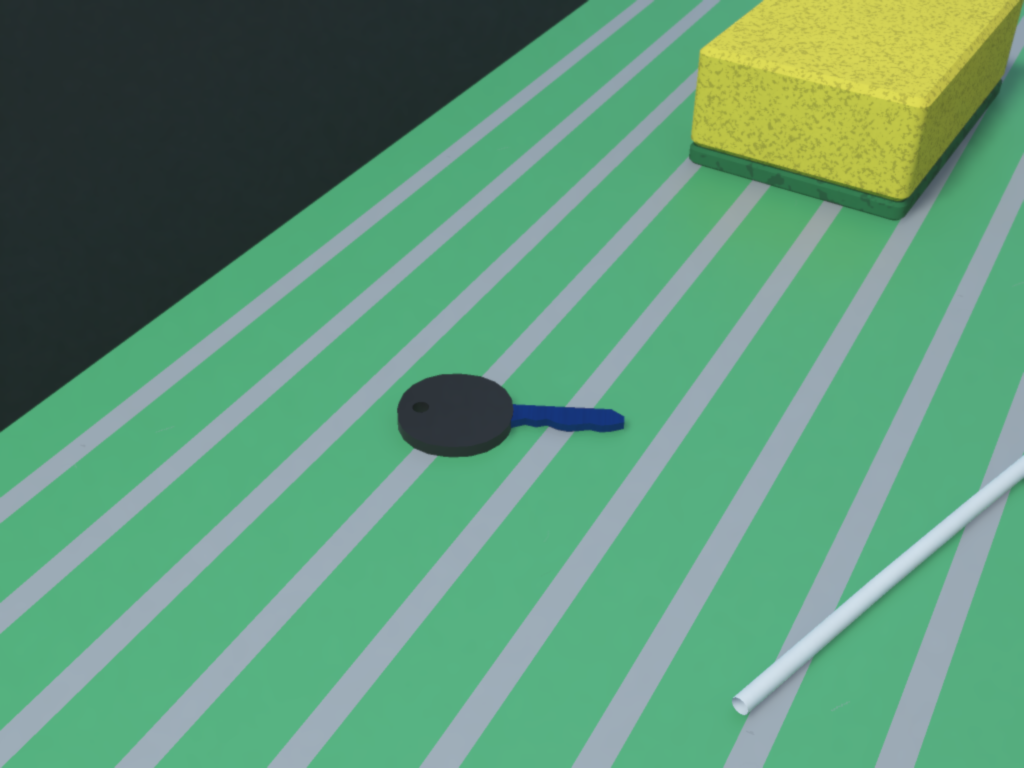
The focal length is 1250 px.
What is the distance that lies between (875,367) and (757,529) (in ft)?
0.23

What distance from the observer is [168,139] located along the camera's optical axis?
0.53 m

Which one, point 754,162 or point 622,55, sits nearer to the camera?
point 754,162

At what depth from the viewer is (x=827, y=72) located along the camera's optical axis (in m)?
0.36

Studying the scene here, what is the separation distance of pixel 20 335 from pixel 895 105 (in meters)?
0.34

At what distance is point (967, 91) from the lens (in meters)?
0.39

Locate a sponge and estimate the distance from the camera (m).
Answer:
(849, 94), 0.354 m

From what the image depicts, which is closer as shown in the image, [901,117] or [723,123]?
[901,117]

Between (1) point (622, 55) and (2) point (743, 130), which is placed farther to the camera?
(1) point (622, 55)

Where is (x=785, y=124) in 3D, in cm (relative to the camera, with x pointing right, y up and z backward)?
(8.1, 7.7, -37.0)

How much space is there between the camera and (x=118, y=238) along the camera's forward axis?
0.53 meters

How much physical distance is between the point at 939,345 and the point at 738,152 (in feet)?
0.32

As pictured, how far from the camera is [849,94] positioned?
1.161ft

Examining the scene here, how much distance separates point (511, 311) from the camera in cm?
33.0

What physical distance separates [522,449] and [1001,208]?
0.18 meters

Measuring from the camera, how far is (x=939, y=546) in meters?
0.26

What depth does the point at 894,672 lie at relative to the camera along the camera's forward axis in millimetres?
236

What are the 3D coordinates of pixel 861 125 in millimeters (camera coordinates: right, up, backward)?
(100, 74, -357)
